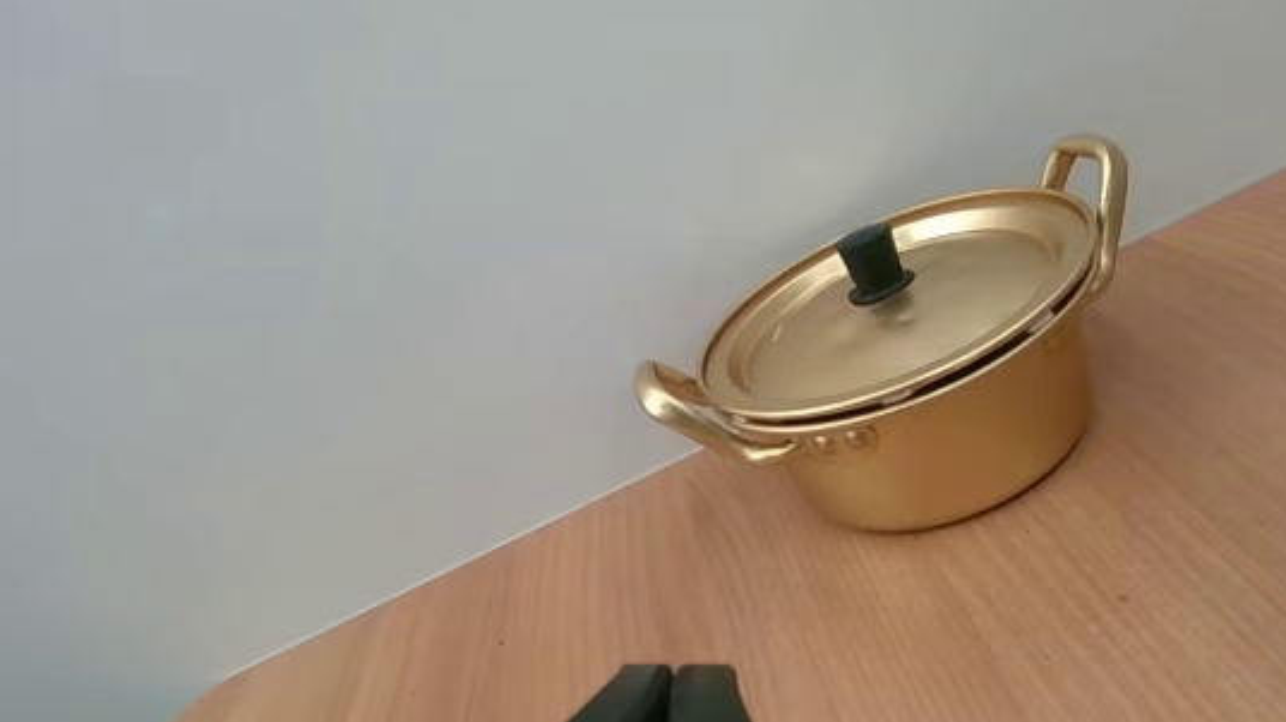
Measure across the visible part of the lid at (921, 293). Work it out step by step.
True size ~ 16.2 cm
Opposite edges: (711, 399), (1091, 209)
Size in the image = sqrt((1091 - 711)**2 + (399 - 209)**2) = 425 px
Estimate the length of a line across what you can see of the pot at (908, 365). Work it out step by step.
True size ~ 11.8 cm
Opposite edges: (859, 230), (989, 506)
Size in the image = sqrt((989 - 859)**2 + (506 - 230)**2) = 305 px
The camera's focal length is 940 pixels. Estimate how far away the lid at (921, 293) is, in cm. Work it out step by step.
Depth = focal length * true size / size in the image = 940 * 16.2 / 425 = 35.8 cm
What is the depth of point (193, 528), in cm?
47.9
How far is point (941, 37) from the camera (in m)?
0.431
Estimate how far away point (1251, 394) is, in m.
0.351
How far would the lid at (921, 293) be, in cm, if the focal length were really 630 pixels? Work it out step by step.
Depth = focal length * true size / size in the image = 630 * 16.2 / 425 = 24.0 cm
